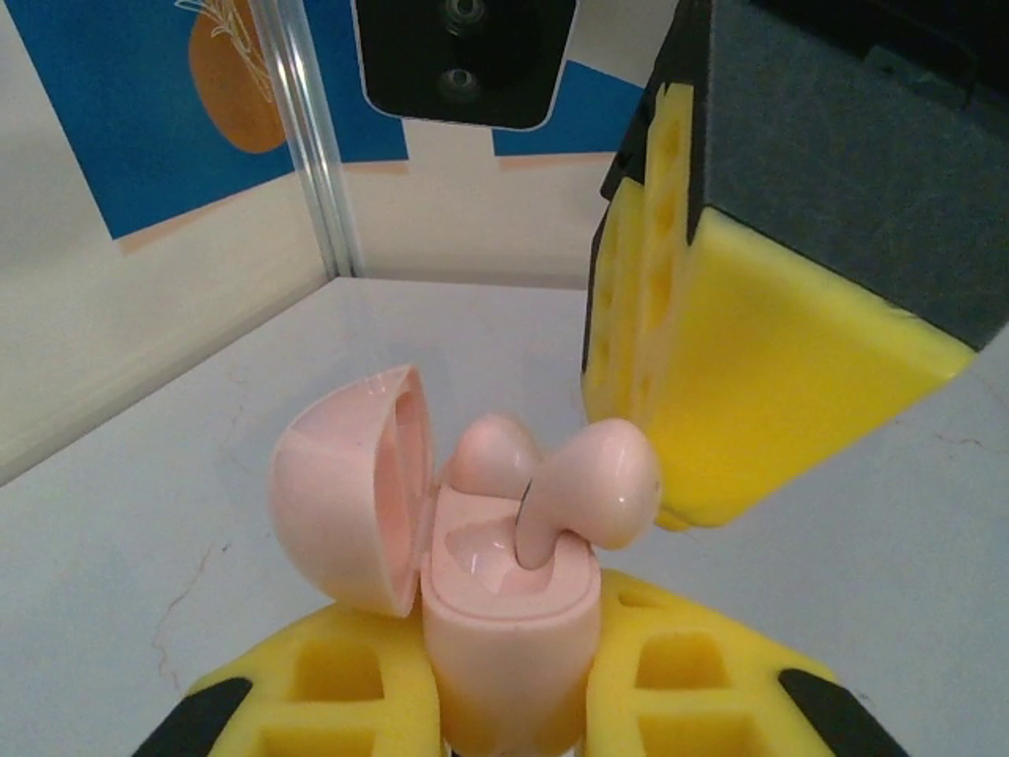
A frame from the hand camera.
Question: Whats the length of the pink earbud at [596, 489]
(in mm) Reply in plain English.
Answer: In the real world, the longest dimension of the pink earbud at [596, 489] is about 18 mm.

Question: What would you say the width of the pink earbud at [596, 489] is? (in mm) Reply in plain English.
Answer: The real-world width of the pink earbud at [596, 489] is close to 12 mm.

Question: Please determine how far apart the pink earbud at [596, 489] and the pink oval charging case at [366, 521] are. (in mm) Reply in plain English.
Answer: The actual distance between the pink earbud at [596, 489] and the pink oval charging case at [366, 521] is close to 25 mm.

